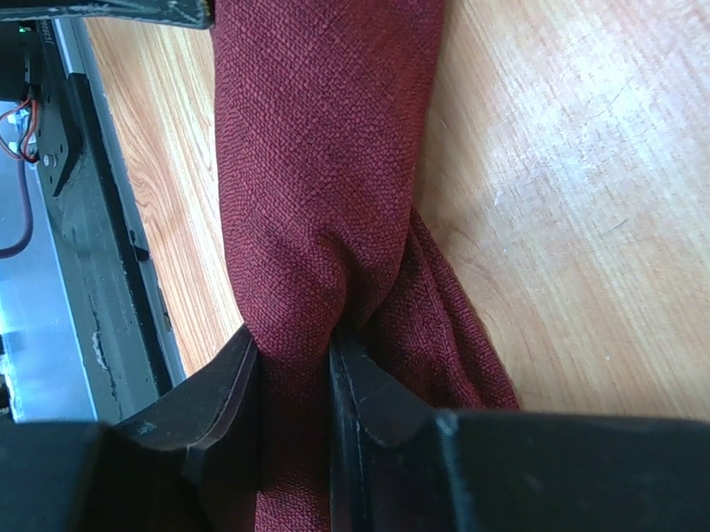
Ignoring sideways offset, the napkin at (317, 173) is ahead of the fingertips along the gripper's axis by 0.7 cm.
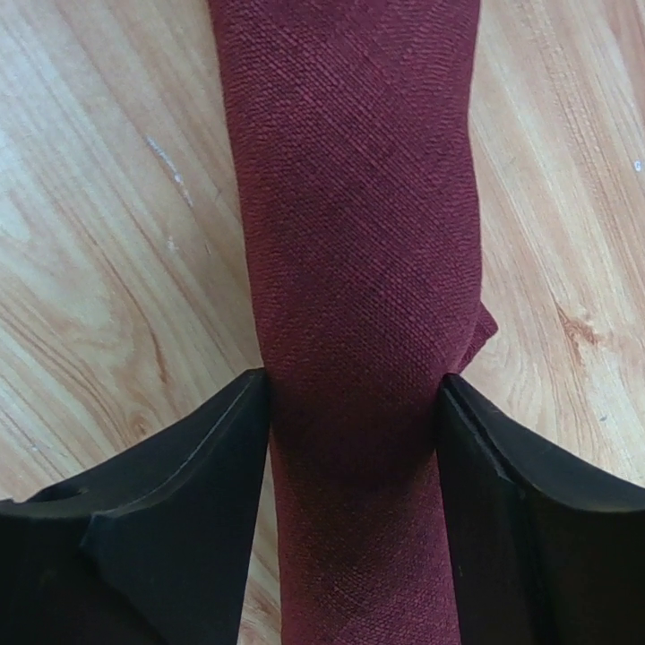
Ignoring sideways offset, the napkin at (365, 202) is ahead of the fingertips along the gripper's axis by 1.5 cm.
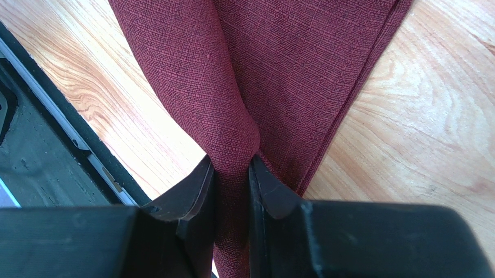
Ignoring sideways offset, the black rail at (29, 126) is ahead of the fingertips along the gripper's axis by 8.4 cm.
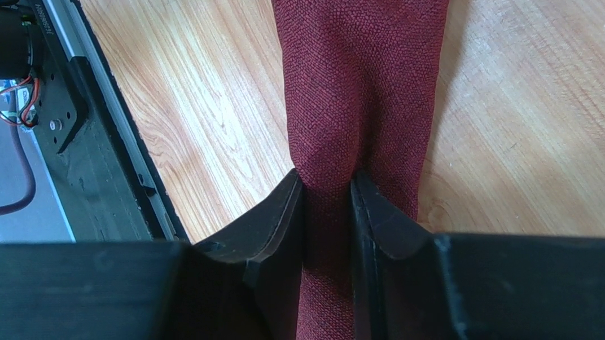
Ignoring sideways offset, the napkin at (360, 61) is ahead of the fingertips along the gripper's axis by 2.2 cm.
